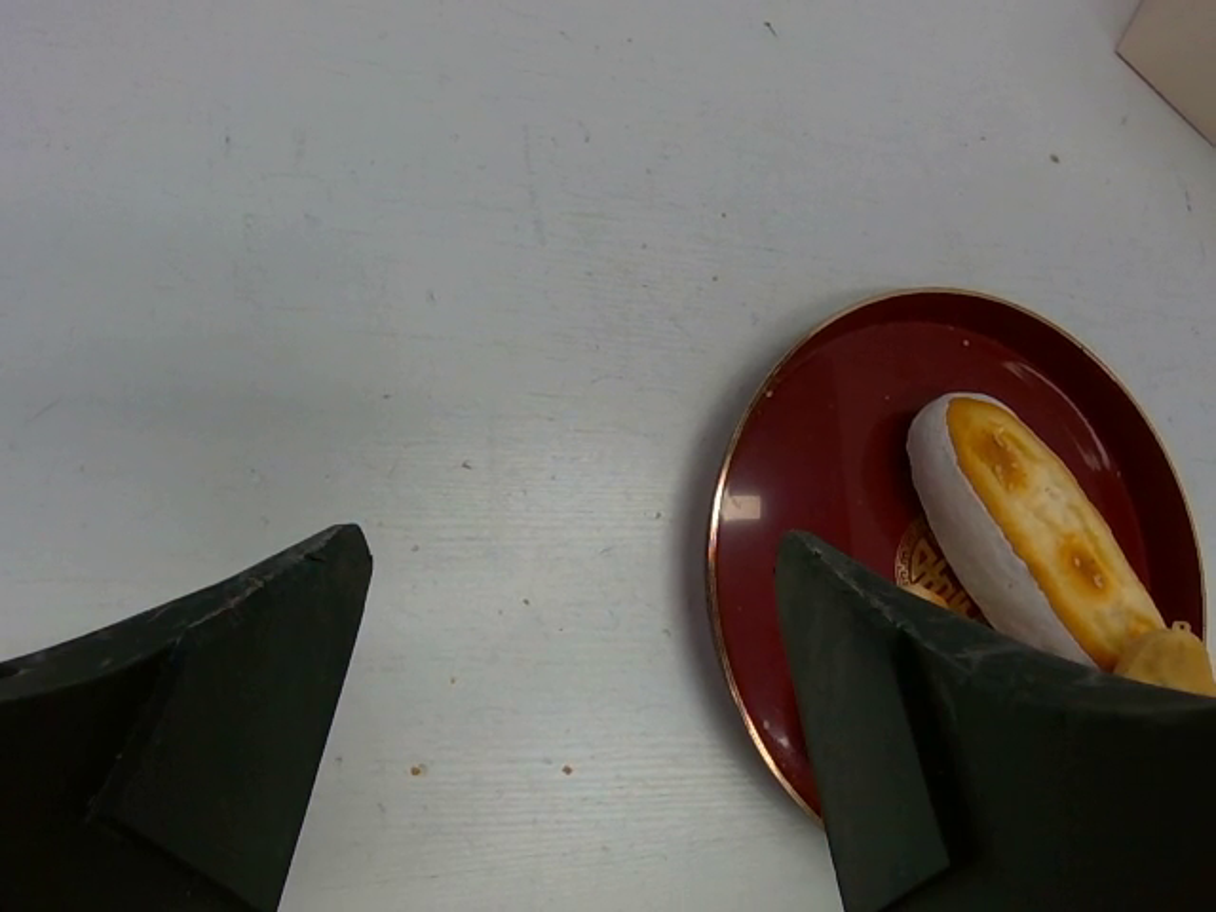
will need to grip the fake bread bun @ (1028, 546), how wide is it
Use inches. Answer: It measures about 2.9 in.
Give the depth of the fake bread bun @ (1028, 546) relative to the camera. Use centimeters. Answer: About 35.9 cm.
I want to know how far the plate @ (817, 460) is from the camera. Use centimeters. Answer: The depth is 38.6 cm.
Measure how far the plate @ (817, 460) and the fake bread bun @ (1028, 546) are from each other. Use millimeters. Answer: Somewhere around 107 mm.
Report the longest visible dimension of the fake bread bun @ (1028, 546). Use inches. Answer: I'd say 6.0 in.
